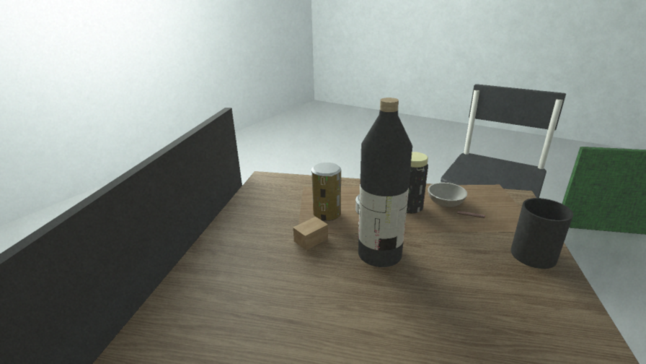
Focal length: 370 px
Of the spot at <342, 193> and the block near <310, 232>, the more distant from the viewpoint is the spot at <342, 193>.
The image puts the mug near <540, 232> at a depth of 66.4 cm.
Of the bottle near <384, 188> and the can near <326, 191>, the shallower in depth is the bottle.
